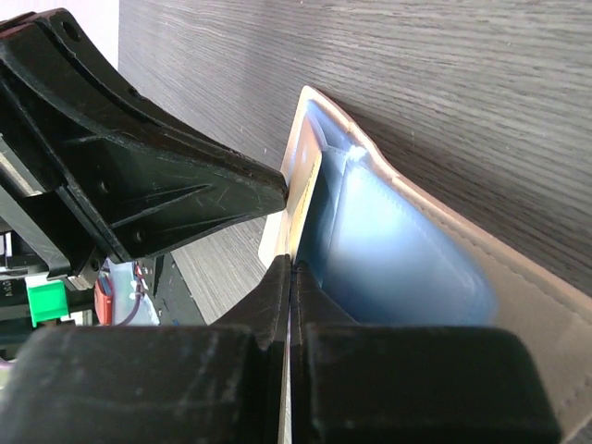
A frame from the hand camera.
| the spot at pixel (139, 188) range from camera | 16 cm. |
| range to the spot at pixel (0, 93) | 12 cm. |
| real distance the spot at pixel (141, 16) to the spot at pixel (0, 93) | 39 cm. |
